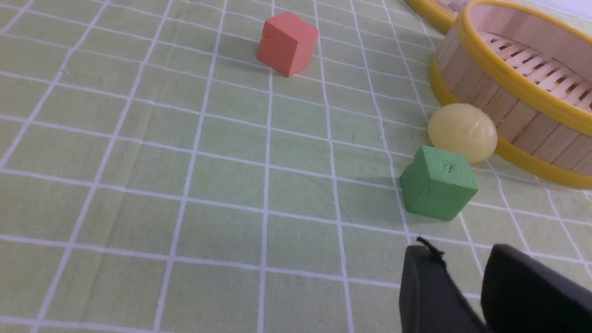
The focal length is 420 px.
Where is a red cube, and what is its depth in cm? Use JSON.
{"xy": [287, 43], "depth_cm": 33.3}
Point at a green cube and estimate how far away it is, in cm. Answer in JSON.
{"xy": [437, 188], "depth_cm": 26.7}
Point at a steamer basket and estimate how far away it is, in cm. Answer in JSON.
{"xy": [509, 99], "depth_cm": 34.2}
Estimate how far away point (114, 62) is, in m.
0.299
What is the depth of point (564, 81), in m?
0.454
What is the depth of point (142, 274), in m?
0.200
